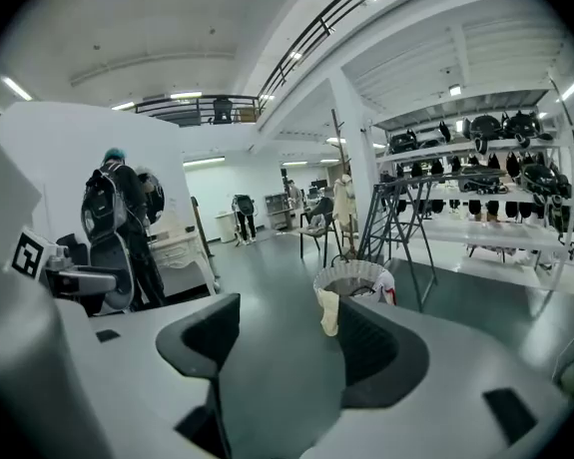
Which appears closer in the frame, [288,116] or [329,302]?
[329,302]

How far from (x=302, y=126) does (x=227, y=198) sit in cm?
298.6

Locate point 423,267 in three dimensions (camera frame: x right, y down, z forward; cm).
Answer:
(138.6, 40.8, 121.5)

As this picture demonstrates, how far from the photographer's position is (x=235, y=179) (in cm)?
443.2

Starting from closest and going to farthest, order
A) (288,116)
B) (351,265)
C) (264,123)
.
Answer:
(351,265) < (288,116) < (264,123)

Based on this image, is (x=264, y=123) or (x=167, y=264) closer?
(x=167, y=264)

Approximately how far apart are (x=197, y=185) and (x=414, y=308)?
504.5 cm

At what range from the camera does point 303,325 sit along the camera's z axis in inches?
39.62

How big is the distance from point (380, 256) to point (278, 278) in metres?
1.268

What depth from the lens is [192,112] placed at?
263.9 cm

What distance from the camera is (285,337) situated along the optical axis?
0.931 metres

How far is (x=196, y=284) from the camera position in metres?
1.674

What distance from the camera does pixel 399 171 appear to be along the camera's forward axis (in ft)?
5.635

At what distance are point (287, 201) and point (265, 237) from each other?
6.628 feet

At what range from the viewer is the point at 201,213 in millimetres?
4068

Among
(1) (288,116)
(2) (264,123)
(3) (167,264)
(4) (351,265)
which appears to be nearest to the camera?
(4) (351,265)

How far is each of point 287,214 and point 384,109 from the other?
409.3cm

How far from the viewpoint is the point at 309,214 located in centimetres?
211.3

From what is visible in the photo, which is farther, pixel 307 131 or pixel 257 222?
pixel 257 222

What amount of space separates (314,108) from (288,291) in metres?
3.405

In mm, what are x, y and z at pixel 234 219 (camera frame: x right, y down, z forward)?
(-1480, -287, 4117)

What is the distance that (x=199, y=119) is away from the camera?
2.747 metres

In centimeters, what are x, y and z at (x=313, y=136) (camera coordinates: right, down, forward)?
(82.8, -287.1, 417.0)
